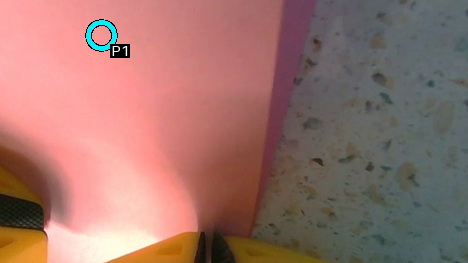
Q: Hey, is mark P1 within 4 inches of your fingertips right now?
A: Yes.
